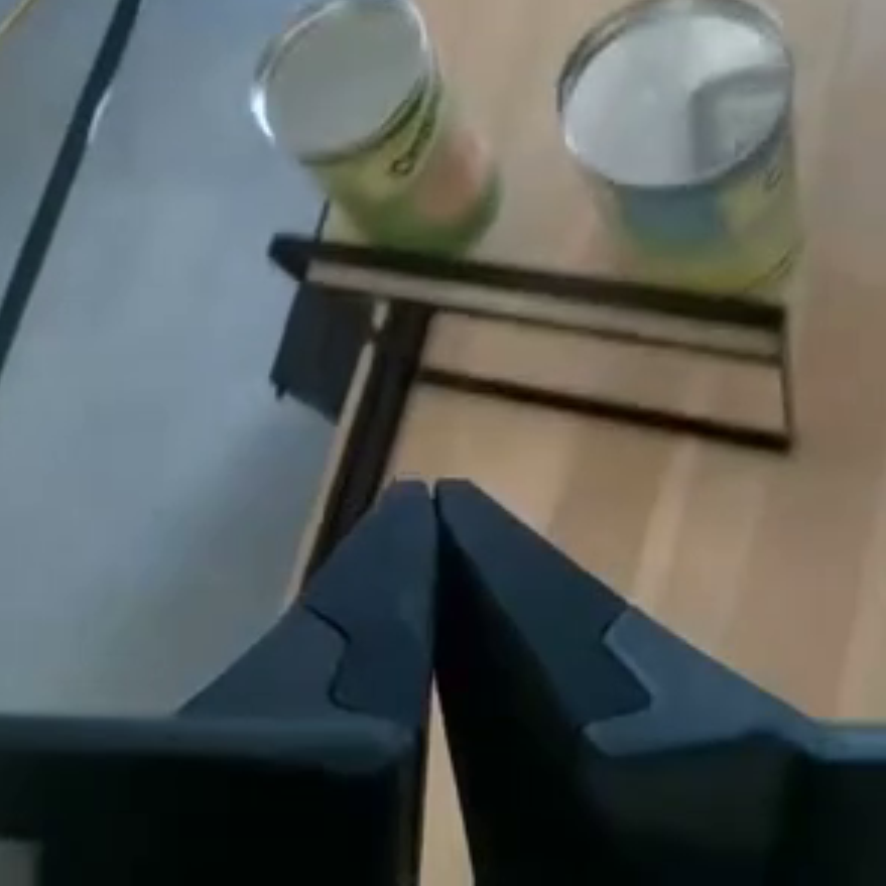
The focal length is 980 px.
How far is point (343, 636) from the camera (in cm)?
6.8
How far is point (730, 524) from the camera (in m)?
0.468
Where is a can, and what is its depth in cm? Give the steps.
Location: (355, 101)
Endpoints: (309, 6), (427, 251)
Span in the image = sqrt((427 - 309)**2 + (251 - 6)**2) = 272 px
True span ~ 10.4 cm
Depth = focal length * true span / span in the image = 980 * 10.4 / 272 = 37.5 cm
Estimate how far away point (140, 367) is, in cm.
174.4
